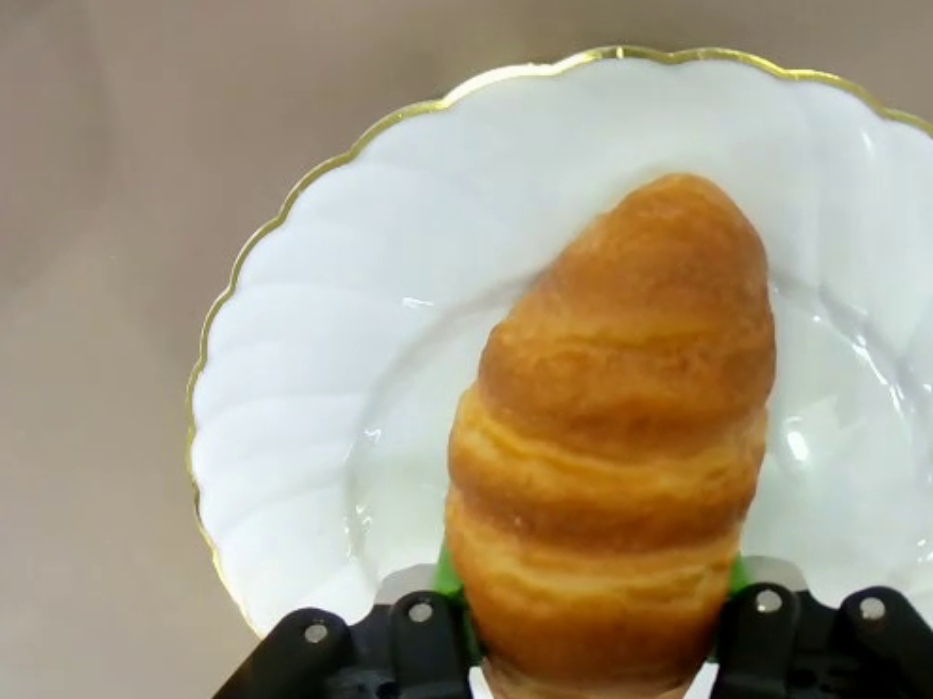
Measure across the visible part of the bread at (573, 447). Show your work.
Physical span ≈ 5.3 cm
Endpoints: (457, 415), (751, 497)
Span in pixels = √((751 - 457)² + (497 - 415)²) = 305 px
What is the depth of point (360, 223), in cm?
12.2
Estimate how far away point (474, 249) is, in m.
0.125
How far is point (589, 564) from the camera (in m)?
0.105
